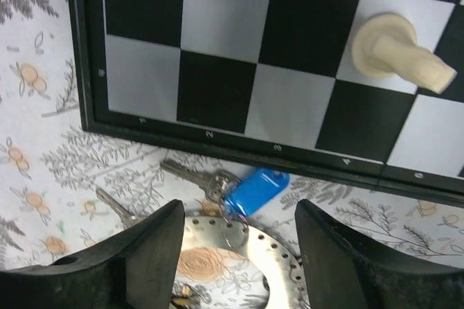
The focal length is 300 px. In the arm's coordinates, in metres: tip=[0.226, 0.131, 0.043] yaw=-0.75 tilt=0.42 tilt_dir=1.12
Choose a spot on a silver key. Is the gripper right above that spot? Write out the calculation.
Silver key: pixel (217, 183)
Spot straight below the gripper: (248, 170)
Offset right in the image ≈ -0.020 m
Offset up in the image ≈ -0.011 m
Image right, in the arm's axes = (cos(yaw), sin(yaw)) = (cos(-0.75), sin(-0.75)) = (0.732, -0.682)
Image up, in the arm's axes = (-sin(yaw), cos(yaw)) = (0.682, 0.732)
Move = offset right · image right + offset up · image up = -0.020 · (0.732, -0.682) + (-0.011) · (0.682, 0.732) = (-0.022, 0.006) m
New position = tip + move = (0.226, 0.131) + (-0.022, 0.006) = (0.204, 0.137) m
Length of the move = √((-0.022)² + 0.006²) = 0.023 m
Lined up (within 0.02 m)? 0.023 ≥ 0.02, so no
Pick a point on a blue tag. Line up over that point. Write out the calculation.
Blue tag: pixel (263, 185)
Spot straight below the gripper: (248, 170)
Offset right in the image ≈ 0.009 m
Offset up in the image ≈ -0.008 m
Image right, in the arm's axes = (cos(yaw), sin(yaw)) = (cos(-0.75), sin(-0.75)) = (0.732, -0.682)
Image up, in the arm's axes = (-sin(yaw), cos(yaw)) = (0.682, 0.732)
Move = offset right · image right + offset up · image up = 0.009 · (0.732, -0.682) + (-0.008) · (0.682, 0.732) = (0.001, -0.012) m
New position = tip + move = (0.226, 0.131) + (0.001, -0.012) = (0.227, 0.119) m
Length of the move = √(0.001² + (-0.012)²) = 0.012 m
Already lined up (within 0.02 m)? 0.012 < 0.02, so yes
